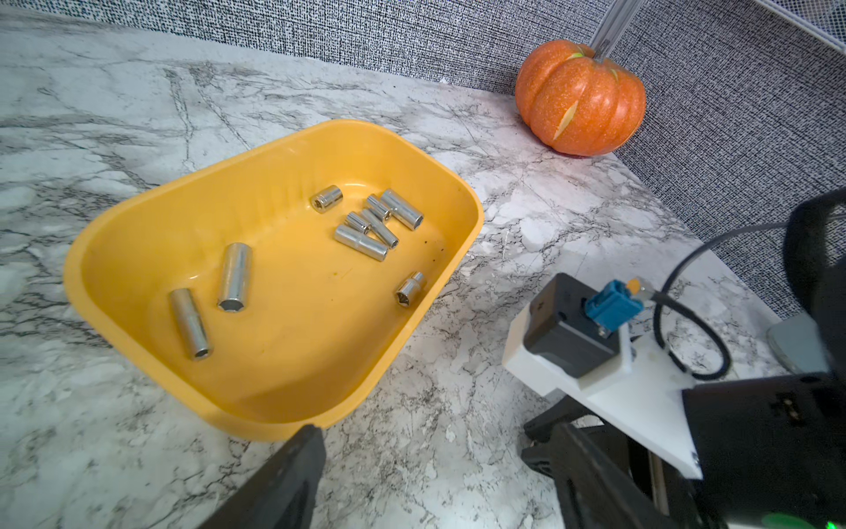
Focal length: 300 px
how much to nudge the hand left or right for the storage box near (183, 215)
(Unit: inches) 5.9 inches to the left
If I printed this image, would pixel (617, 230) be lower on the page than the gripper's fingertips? No
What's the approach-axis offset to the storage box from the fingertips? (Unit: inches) 4.4 inches
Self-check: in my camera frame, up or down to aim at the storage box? Up
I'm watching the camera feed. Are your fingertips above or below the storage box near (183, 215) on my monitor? Below
